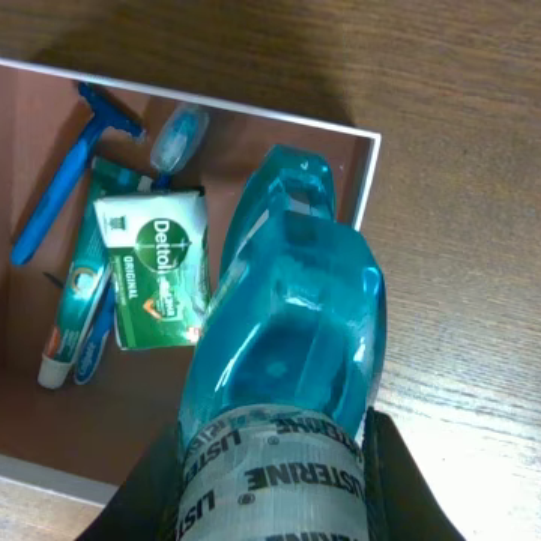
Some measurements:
### How long do you think the soap bar located at (151, 223) is? I need it in centimetres. Round it. Say it as you would aloud.
eight centimetres

### Which is the closer of the two, the blue bottle located at (287, 359) or the soap bar located at (151, 223)?
the blue bottle

### Before the grasp: does the soap bar located at (151, 223) fit within a 11 centimetres grip aperture?
yep

